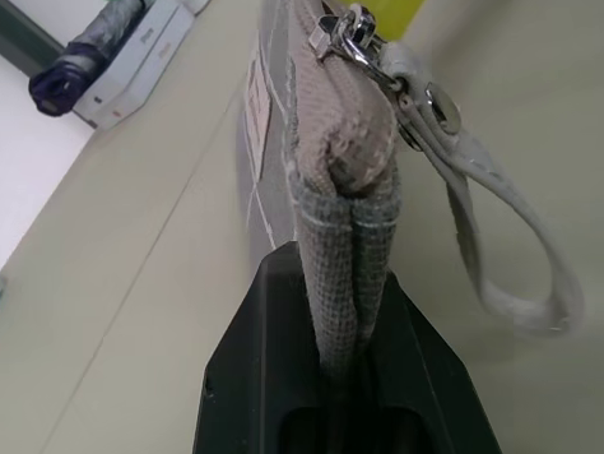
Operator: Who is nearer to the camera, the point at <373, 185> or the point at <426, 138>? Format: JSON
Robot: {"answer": "point at <373, 185>"}
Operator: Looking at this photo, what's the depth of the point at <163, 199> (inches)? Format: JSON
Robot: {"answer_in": 13.8}
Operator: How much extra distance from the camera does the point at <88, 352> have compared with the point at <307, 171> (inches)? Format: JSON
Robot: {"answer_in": 9.0}
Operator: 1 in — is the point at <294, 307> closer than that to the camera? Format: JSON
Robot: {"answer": false}
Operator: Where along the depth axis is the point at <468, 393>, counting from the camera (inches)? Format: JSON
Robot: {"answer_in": 2.5}
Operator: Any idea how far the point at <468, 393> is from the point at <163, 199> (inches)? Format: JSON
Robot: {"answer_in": 12.3}
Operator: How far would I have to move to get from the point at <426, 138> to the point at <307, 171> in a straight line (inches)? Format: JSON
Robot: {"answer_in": 1.4}
